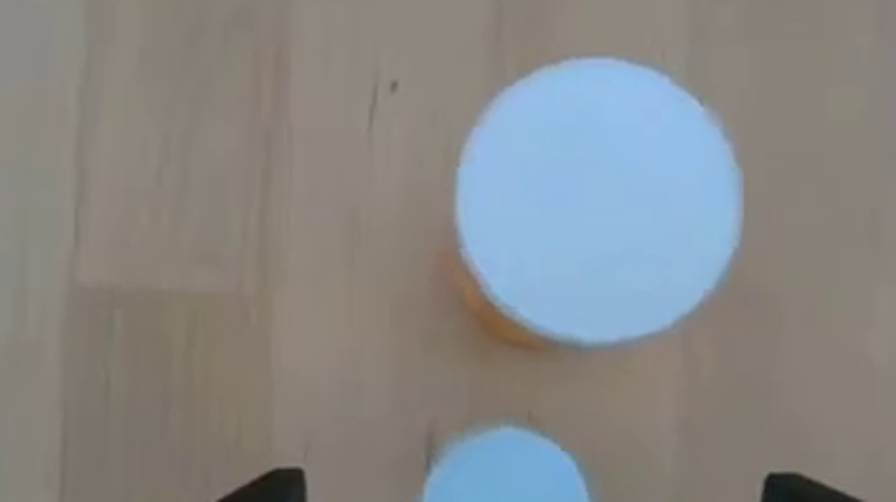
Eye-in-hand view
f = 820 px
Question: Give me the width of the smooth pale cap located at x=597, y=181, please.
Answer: 4.4 cm

